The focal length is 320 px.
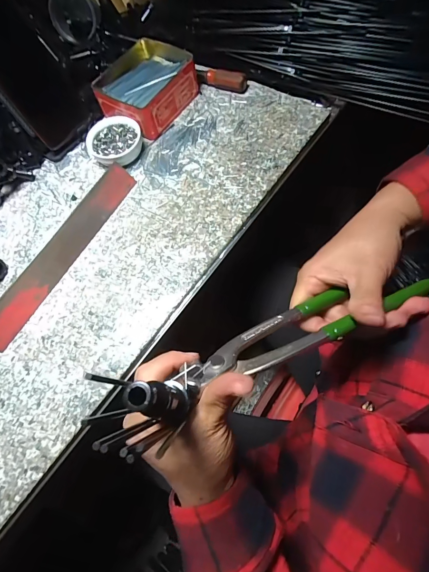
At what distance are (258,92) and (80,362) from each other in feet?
1.444

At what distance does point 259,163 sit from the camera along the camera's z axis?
42.1cm

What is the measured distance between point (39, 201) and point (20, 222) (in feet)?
0.123

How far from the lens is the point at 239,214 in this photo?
0.391 meters

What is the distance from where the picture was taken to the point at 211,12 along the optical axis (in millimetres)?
486

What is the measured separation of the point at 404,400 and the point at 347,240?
0.123 meters

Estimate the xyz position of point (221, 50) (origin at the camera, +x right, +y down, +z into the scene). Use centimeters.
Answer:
(1.0, -34.7, 48.6)

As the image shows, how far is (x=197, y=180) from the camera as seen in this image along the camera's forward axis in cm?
41.9

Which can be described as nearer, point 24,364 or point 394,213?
point 394,213

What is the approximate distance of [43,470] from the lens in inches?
11.49

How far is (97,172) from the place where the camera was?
0.445 meters

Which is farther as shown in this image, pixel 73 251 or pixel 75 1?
pixel 75 1

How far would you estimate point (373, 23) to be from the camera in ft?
1.406

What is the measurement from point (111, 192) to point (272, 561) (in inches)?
15.93

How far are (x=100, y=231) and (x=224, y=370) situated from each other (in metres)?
0.273

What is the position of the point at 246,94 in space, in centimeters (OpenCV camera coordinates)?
(4.6, -27.9, 47.8)

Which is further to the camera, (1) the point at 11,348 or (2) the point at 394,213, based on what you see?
(1) the point at 11,348

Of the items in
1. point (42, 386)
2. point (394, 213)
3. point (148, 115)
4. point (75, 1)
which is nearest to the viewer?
point (394, 213)

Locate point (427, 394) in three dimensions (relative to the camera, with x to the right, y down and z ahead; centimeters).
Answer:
(14.5, 7.4, 21.4)

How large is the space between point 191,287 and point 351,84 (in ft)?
1.159

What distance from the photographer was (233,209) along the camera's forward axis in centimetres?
39.5

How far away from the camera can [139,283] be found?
0.365 metres

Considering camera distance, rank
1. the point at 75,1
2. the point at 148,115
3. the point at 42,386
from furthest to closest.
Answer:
the point at 75,1, the point at 148,115, the point at 42,386
